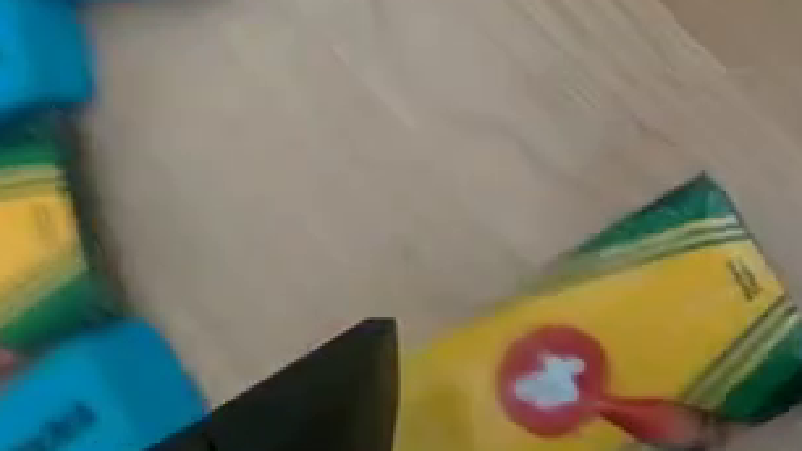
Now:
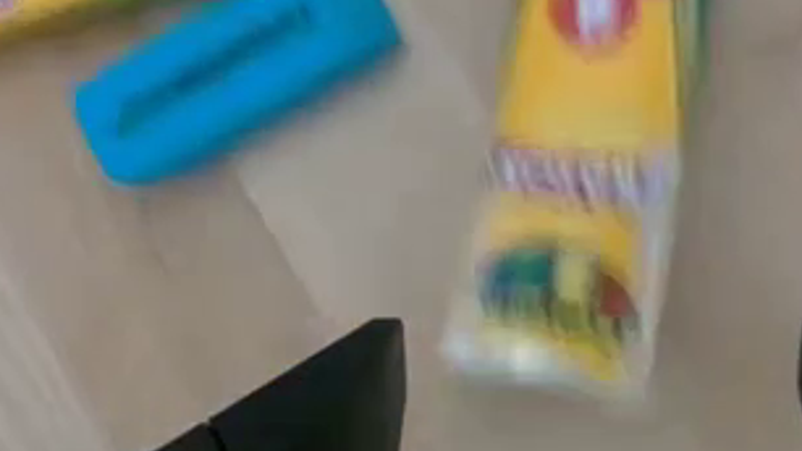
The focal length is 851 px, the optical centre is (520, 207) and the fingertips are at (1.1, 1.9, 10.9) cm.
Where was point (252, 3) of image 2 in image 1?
[17, 408]
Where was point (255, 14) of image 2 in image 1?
[21, 420]
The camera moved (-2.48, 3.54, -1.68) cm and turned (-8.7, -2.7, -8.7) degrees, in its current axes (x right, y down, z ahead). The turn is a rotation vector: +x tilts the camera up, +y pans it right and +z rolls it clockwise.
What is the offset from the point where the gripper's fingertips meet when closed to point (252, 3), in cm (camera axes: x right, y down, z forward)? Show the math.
Same point in image 1: (17, 408)
Lens distortion: small
Corrected for the turn = (17, 408) rotated by (8.7, 2.7, 8.7) degrees = (64, 201)
Disparity in y = 201 - 3 = 198 px
Pixels from centre = 201 - 207 = -6 px
Depth = (focal length * move down - pixels from centre * move ahead) / disparity = (851 * 3.54 - (-6) * (-1.68)) / 198 = (3012.54 - 10.08) / 198 = 3002.46 / 198 = 15.2 cm
Right of the camera = (x - centre x) * depth / focal length = (252 - 520) * 15.2 / 851 = -4.8 cm
Down from the camera = (y - centre y) * depth / focal length = (3 - 207) * 15.2 / 851 = -3.6 cm
Offset = (right, down, depth) - fingertips = (-4.8, -3.6, 15.2) - (1.1, 1.9, 10.9) = (-5.9, -5.5, 4.3) cm
Between the fingers? no
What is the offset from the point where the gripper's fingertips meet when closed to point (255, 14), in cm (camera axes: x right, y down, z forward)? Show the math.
Same point in image 1: (21, 420)
Lens distortion: small
Corrected for the turn = (21, 420) rotated by (8.7, 2.7, 8.7) degrees = (67, 213)
Disparity in y = 213 - 14 = 199 px
Pixels from centre = 213 - 207 = 6 px
Depth = (focal length * move down - pixels from centre * move ahead) / disparity = (851 * 3.54 - 6 * (-1.68)) / 199 = (3012.54 - (-10.08)) / 199 = 3022.62 / 199 = 15.2 cm
Right of the camera = (x - centre x) * depth / focal length = (255 - 520) * 15.2 / 851 = -4.7 cm
Down from the camera = (y - centre y) * depth / focal length = (14 - 207) * 15.2 / 851 = -3.4 cm
Offset = (right, down, depth) - fingertips = (-4.7, -3.4, 15.2) - (1.1, 1.9, 10.9) = (-5.8, -5.3, 4.3) cm
Between the fingers? no
